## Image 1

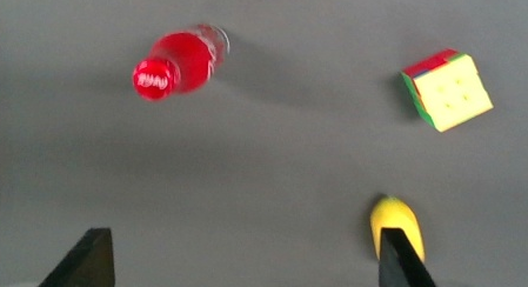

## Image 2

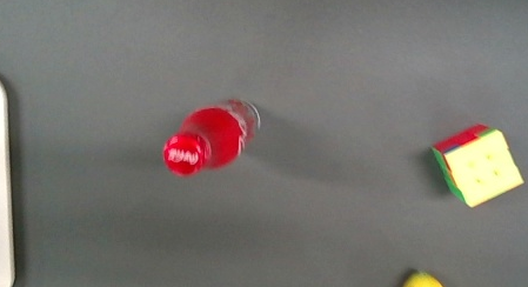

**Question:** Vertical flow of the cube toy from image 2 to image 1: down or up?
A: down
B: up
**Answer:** B

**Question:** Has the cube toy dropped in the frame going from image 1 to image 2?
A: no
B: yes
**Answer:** B

